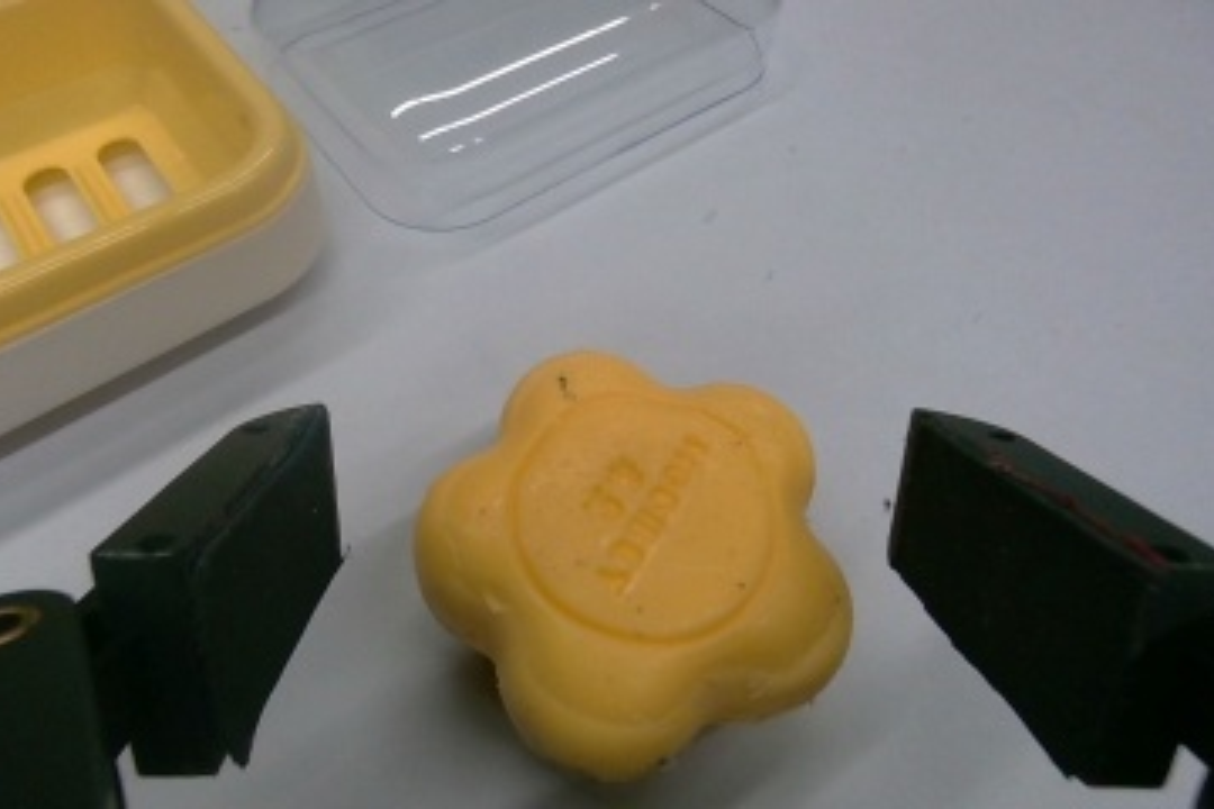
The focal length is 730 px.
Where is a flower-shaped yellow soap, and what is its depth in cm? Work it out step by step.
Position in the image: (628, 571)
Edges: (546, 362), (707, 722)
Apparent size = sqrt((707 - 546)^2 + (722 - 362)^2) = 394 px
Physical size: about 5.6 cm
Depth = focal length * physical size / apparent size = 730 * 5.6 / 394 = 10.4 cm
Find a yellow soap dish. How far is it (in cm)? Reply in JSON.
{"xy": [72, 207], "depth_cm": 16.8}
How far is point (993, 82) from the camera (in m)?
0.213
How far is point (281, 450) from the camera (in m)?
0.081
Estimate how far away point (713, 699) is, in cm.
9.5
